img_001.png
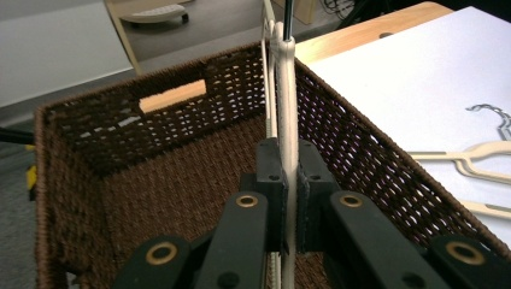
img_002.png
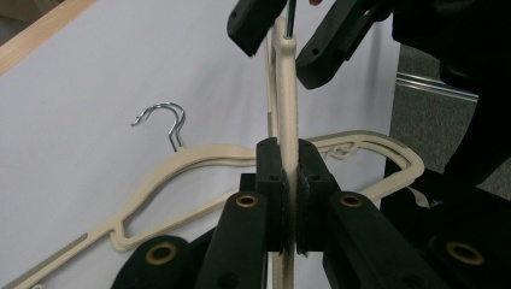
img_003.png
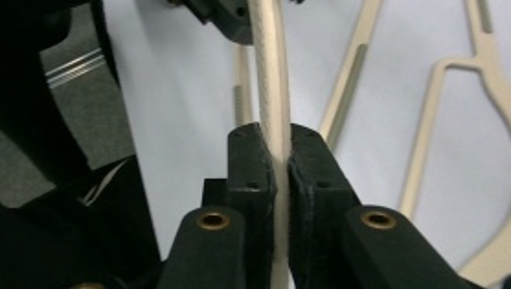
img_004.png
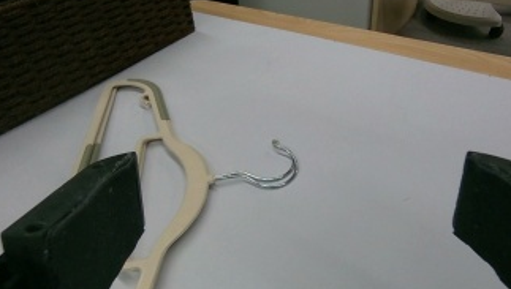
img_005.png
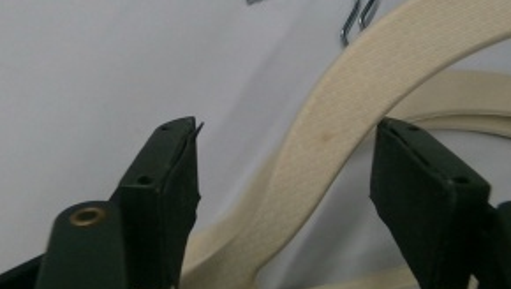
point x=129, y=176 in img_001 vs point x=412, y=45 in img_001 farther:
point x=412, y=45 in img_001
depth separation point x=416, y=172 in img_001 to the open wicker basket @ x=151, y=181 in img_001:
12.5 cm
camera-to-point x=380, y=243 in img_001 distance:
5.7 cm
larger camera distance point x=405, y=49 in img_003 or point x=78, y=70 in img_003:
point x=78, y=70 in img_003
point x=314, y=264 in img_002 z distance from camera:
21.5 cm
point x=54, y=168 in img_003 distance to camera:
49.7 cm
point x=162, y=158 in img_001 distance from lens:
34.6 cm
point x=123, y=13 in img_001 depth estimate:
119.9 cm
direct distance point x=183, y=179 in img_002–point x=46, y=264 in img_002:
13.2 cm
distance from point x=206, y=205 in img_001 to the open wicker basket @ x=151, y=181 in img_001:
7.9 cm
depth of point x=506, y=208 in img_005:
6.9 cm
